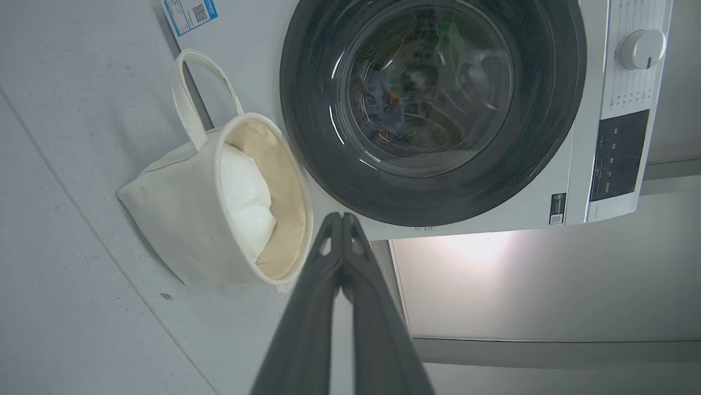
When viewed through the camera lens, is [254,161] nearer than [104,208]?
No

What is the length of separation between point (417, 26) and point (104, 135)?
540 millimetres

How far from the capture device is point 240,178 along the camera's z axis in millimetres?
532

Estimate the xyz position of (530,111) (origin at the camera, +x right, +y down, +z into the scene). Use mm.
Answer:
(286, -125, 412)

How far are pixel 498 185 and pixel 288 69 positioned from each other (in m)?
0.42

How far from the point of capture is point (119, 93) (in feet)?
1.43

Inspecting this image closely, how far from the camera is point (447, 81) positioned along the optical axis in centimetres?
47.1

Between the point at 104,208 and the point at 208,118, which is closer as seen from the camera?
the point at 104,208

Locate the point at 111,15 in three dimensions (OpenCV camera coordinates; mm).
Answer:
(-415, -305, 433)

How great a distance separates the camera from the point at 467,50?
17.21 inches

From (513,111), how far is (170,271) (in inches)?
26.23

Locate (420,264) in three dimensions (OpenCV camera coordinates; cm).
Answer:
(46.5, 48.4, 174.0)

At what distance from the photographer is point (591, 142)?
0.43 metres

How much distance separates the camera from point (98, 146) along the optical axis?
0.40 metres

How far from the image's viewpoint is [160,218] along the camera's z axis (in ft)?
1.27

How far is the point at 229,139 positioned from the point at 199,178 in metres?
0.19

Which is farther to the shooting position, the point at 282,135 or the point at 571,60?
the point at 282,135

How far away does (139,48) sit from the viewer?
18.77 inches

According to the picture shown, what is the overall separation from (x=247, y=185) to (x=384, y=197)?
11.07 inches

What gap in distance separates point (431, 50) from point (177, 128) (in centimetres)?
51.2

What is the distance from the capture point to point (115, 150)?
16.64 inches
